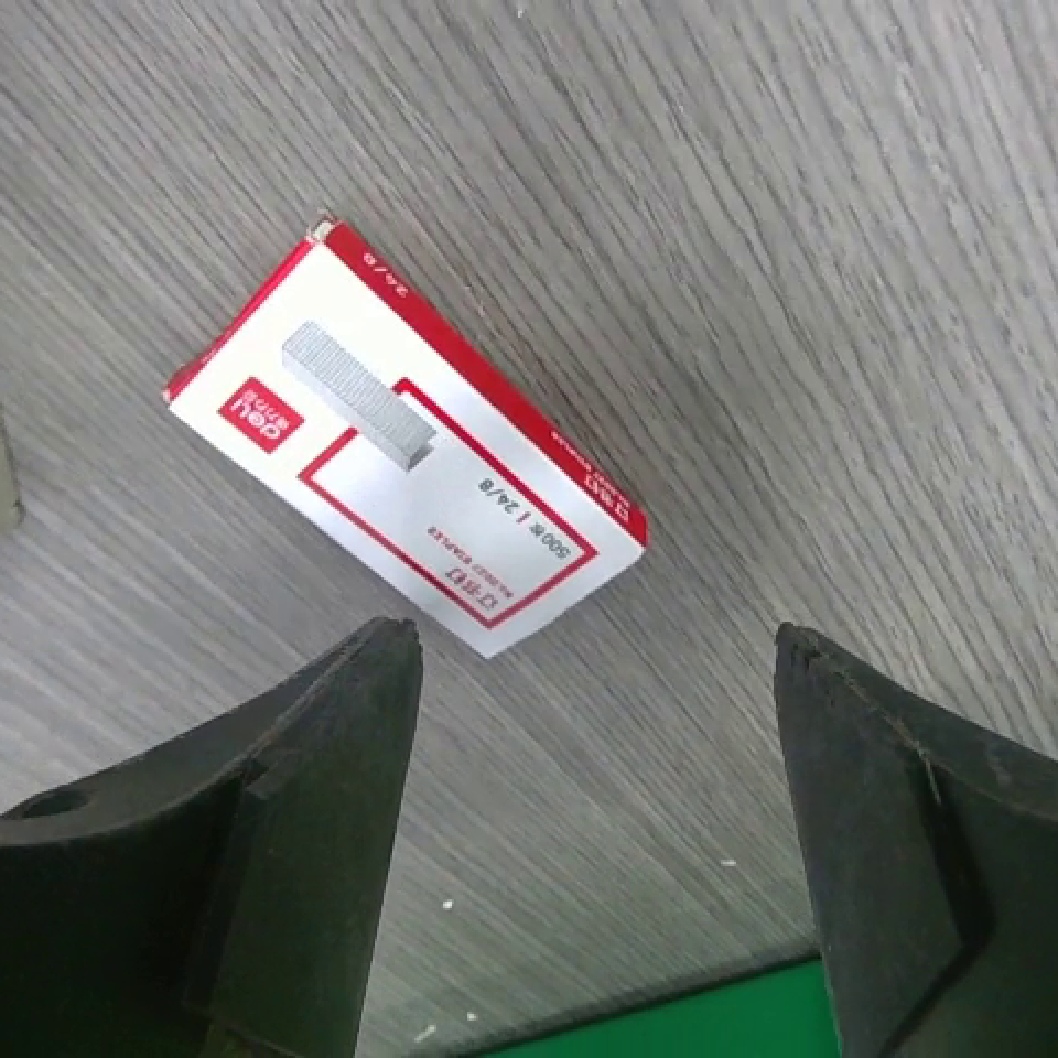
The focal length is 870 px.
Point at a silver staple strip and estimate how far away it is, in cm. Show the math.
Pixel: (311, 353)
Edge pixels: (291, 337), (424, 455)
Size in the image = √((424 - 291)² + (455 - 337)²) = 178 px
Physical size ≈ 2.6 cm
Depth = focal length · physical size / size in the image = 870 · 2.6 / 178 = 12.7 cm
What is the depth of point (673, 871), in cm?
21.2
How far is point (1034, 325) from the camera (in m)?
0.135
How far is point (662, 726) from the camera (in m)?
0.185
